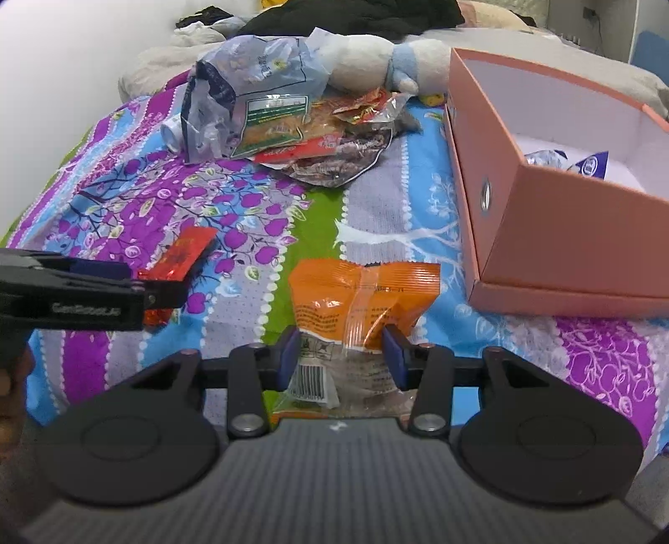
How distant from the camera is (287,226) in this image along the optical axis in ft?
0.888

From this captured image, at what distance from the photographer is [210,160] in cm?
36.1

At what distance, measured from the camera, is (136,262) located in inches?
10.20

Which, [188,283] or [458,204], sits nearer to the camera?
[188,283]

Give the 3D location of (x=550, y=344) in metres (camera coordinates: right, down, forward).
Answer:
(0.145, 0.059, 0.173)

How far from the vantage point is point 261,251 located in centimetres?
25.1

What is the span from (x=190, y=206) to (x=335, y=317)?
235 mm

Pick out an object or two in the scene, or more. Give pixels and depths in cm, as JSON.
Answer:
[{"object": "orange snack bag", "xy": [364, 293], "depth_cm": 15.4}, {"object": "pink cardboard box", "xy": [565, 234], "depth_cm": 14.0}, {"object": "plush toy", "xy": [376, 55], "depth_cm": 39.4}, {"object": "crumpled plastic bag", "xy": [234, 84], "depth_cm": 35.2}, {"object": "floral bedspread", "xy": [234, 201], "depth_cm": 30.4}]

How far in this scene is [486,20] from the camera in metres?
0.802

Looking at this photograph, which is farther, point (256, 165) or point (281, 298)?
point (256, 165)

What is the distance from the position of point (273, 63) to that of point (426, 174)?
324 mm

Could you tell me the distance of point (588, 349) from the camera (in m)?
0.162

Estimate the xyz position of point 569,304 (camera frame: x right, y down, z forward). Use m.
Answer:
(0.165, 0.033, 0.177)

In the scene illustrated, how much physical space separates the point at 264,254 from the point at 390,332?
15.1 cm

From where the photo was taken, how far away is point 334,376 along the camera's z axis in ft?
0.441

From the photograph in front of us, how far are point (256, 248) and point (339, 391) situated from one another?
0.508ft

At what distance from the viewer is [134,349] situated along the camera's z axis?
19.5cm

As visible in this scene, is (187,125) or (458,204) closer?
(458,204)
